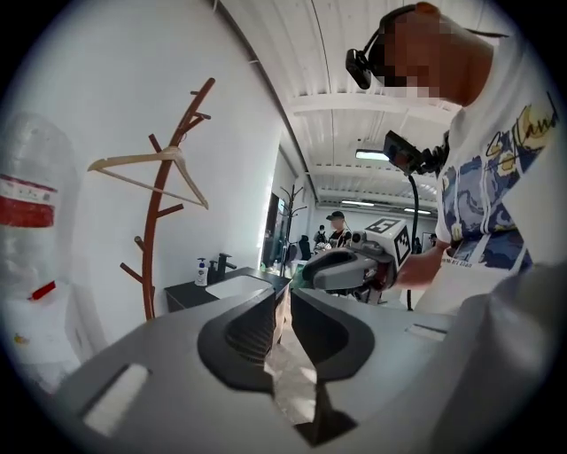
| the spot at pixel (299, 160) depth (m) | 2.59 |
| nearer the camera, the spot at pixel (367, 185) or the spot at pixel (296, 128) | spot at pixel (296, 128) |
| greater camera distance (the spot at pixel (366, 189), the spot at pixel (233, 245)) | spot at pixel (366, 189) |
